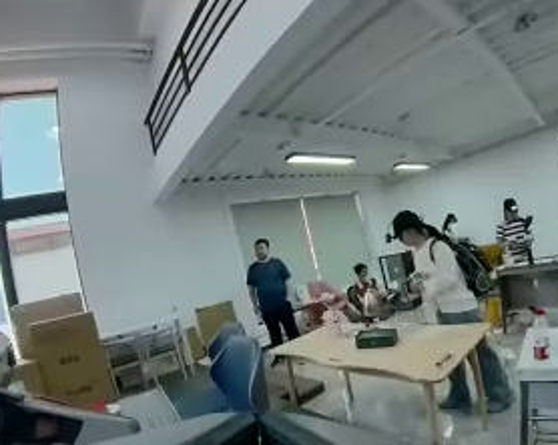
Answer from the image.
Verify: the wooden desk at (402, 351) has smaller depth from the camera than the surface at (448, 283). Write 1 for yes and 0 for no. 1
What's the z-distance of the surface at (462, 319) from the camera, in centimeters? 196.6 centimeters
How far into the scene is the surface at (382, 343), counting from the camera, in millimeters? 1738 millimeters
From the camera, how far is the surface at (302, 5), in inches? 60.1 inches
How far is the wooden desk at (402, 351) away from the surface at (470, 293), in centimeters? 83.9 centimeters
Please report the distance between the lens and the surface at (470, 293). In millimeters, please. 1985 millimeters
